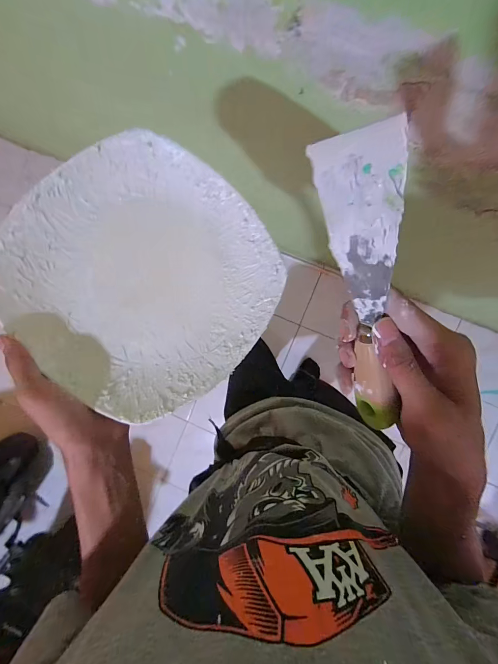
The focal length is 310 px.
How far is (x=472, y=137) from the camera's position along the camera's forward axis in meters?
0.397

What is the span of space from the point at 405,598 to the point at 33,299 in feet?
1.275

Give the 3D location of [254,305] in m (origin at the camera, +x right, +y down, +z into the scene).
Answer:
(0.006, -0.025, 0.294)

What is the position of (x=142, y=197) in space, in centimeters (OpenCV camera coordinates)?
(-10.3, -13.0, 30.5)

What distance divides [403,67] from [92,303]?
434 mm

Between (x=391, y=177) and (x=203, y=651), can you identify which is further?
(x=203, y=651)

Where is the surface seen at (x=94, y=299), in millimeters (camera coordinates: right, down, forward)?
(-148, -30, 299)

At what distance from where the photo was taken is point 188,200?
12.02 inches

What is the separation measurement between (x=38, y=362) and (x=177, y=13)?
1.512 feet

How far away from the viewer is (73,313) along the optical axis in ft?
0.957

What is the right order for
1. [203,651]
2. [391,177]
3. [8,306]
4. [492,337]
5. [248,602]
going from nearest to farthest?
[391,177]
[203,651]
[248,602]
[8,306]
[492,337]

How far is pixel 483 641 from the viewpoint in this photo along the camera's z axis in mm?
208

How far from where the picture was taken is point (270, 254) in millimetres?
292

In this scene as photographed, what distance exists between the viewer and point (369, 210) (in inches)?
6.56

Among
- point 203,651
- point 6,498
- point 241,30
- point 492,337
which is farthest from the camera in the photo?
point 6,498

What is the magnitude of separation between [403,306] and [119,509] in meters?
0.310

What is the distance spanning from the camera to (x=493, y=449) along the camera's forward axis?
1.315 m

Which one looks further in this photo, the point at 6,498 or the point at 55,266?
the point at 6,498

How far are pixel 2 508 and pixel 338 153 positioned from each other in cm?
181.5

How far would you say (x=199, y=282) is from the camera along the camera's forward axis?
30.8cm

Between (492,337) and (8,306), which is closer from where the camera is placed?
(8,306)

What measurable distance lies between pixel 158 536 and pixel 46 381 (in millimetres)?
176

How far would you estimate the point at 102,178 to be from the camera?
0.295 meters
